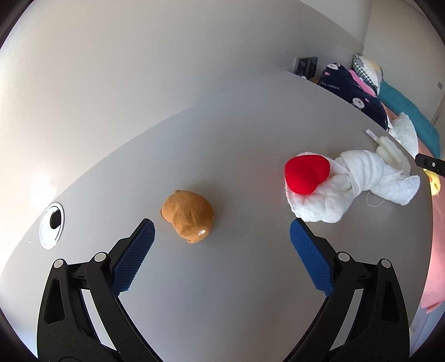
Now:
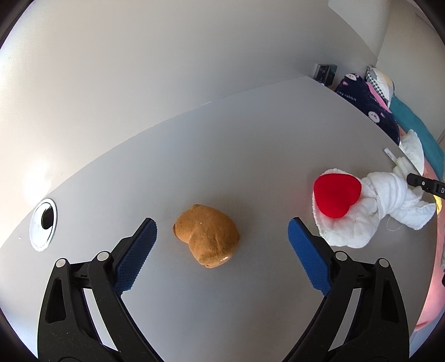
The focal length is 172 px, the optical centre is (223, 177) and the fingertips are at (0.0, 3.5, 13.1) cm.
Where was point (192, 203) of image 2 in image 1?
[175, 190]
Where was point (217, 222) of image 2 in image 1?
[193, 201]
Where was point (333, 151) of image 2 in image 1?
[310, 137]
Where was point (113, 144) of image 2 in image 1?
[111, 149]
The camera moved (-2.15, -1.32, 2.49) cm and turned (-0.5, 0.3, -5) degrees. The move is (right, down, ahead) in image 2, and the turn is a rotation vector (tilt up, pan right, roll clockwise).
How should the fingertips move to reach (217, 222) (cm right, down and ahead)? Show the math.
Same point in image 1: (193, 201)
Lens distortion: small
Without the rotation = (193, 201) rotated by (0.5, -0.3, 5) degrees = (190, 197)
Disparity in x = 190 - 217 = -27 px
Pixels from centre = 190 - 223 = -33 px
Depth = (focal length × move right - pixels from centre × move ahead) / disparity = (172 × (-2.15) - (-33) × 2.49) / (-27) = (-369.8 - (-82.17)) / (-27) = -287.63 / (-27) = 10.7 cm
Right of the camera = (x - centre x) × depth / focal length = (217 - 223) × 10.7 / 172 = -0.4 cm
Down from the camera = (y - centre y) × depth / focal length = (222 - 177) × 10.7 / 172 = 2.8 cm
Offset = (right, down, depth) - fingertips = (-0.4, 2.8, 10.7) - (0.0, 3.5, 13.1) = (-0.4, -0.7, -2.4) cm
If I closed now, would that point be between the fingertips? maybe
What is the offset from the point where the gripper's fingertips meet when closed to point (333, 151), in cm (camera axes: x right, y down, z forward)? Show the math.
Same point in image 1: (310, 137)
Lens distortion: too large to triangulate
Depth by eye ≈ 19.4 cm
Right of the camera ≈ 14.9 cm
Down from the camera ≈ -3.4 cm
Offset = (right, down, depth) - fingertips = (14.9, -3.4, 19.4) - (0.0, 3.5, 13.1) = (14.9, -6.9, 6.3) cm
If I closed now, would that point be between the fingertips? no
